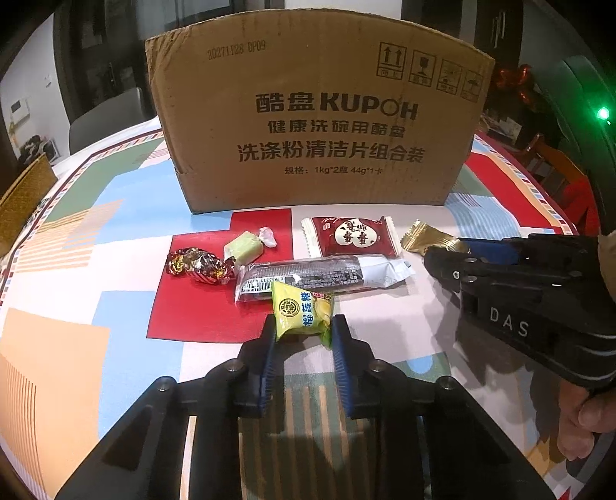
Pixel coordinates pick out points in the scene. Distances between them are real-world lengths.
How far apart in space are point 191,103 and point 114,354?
0.166 metres

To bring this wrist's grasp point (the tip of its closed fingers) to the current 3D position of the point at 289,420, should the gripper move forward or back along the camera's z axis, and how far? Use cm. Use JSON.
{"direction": "back", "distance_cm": 3.4}

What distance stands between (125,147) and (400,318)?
542mm

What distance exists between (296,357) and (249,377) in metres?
0.045

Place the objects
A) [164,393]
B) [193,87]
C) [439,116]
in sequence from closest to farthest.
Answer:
[164,393] → [193,87] → [439,116]

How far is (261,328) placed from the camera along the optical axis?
12.7 centimetres

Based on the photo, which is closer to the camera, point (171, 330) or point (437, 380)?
point (437, 380)

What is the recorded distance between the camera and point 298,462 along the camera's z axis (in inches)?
3.24

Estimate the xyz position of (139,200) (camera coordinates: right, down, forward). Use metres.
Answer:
(-0.179, -0.066, 0.205)

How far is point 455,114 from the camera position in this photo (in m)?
0.116

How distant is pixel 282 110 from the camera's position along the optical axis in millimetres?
120

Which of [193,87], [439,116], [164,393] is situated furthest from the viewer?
[439,116]

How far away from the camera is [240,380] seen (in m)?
0.073

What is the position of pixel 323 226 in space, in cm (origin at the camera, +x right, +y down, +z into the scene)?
(1.2, -2.3, 15.4)

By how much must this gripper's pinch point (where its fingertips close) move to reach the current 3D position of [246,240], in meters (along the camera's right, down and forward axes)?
(-0.039, -0.048, 0.023)

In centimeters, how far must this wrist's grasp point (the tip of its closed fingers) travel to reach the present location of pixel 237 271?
5.1

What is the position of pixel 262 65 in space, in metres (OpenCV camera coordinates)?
(-0.023, -0.107, 0.095)

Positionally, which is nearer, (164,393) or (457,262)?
(164,393)

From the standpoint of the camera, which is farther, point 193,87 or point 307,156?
point 307,156

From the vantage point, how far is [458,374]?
0.345 feet

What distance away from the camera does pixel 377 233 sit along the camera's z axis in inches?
5.78

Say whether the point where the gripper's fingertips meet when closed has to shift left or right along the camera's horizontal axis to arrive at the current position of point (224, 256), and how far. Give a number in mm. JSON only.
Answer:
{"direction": "left", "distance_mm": 55}

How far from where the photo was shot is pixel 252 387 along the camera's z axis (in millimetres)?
72

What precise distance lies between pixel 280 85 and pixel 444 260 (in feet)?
0.461

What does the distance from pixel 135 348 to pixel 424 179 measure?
243 mm

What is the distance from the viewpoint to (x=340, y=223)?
151 mm

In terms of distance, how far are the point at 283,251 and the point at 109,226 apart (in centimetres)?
19.4
